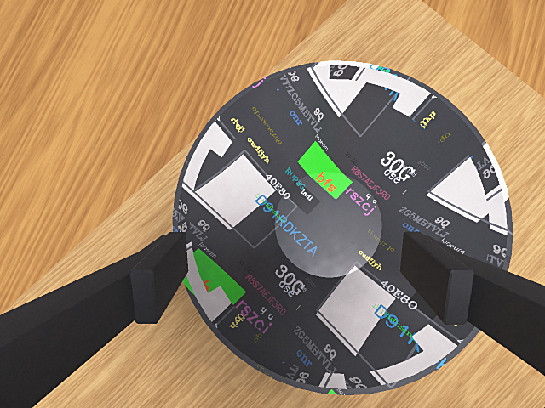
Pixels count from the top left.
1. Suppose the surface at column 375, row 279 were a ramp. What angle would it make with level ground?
around 38°
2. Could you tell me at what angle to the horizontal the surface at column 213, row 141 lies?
around 52°
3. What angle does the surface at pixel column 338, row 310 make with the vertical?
around 51°
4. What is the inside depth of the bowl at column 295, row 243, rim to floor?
around 0.049 m
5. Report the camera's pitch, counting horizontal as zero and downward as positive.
around 80°
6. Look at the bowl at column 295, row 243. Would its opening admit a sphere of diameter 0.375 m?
no
